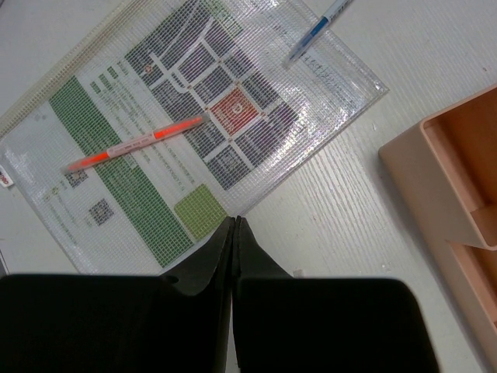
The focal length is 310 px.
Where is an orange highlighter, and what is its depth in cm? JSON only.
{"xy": [175, 128], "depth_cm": 28.2}
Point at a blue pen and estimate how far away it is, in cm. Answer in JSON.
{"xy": [309, 39], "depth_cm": 27.2}
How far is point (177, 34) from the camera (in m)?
0.290
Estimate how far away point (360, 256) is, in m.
0.259
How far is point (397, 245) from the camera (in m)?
0.256
